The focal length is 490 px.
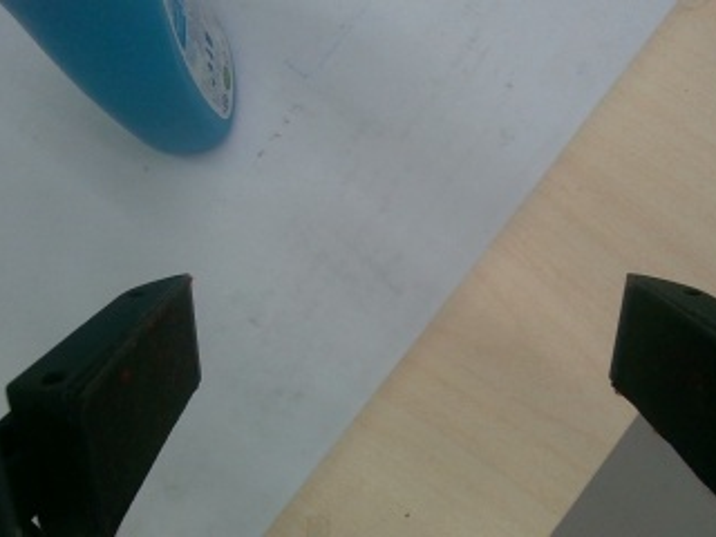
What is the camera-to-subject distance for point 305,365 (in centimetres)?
26.7

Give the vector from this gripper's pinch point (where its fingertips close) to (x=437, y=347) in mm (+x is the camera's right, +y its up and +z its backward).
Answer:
(33, -37, -152)

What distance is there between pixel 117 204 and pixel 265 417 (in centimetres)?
14.3

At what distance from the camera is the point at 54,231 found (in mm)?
270

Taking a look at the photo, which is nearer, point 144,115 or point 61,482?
point 61,482

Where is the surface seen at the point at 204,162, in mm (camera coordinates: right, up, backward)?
(-84, 58, -267)

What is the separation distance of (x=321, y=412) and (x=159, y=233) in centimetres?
13.2

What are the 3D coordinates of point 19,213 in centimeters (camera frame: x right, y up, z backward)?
(-18.9, 3.1, -27.1)

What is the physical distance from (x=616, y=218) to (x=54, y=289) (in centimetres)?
31.0

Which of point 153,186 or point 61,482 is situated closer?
point 61,482

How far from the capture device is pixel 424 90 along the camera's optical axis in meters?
0.26

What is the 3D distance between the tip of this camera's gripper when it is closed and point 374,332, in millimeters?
155

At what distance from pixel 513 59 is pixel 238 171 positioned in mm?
160

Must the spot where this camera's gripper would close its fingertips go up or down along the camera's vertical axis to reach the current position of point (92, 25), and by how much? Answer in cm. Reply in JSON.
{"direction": "up", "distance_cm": 8.4}

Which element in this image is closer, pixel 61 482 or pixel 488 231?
pixel 61 482

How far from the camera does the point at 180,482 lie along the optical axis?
0.885 ft

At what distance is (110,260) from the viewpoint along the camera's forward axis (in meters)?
0.27

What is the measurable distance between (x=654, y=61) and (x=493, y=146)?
3.82 inches

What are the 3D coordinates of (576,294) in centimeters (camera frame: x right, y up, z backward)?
(11.7, -1.4, -26.0)

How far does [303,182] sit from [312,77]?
5.7 cm

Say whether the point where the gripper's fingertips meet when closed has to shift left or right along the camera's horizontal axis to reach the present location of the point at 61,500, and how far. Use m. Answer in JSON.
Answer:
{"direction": "left", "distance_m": 0.049}

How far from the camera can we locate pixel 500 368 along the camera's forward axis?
26.3 cm

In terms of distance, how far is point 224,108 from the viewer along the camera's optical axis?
0.25m

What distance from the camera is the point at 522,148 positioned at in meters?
0.26

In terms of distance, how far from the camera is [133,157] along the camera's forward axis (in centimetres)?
26.7
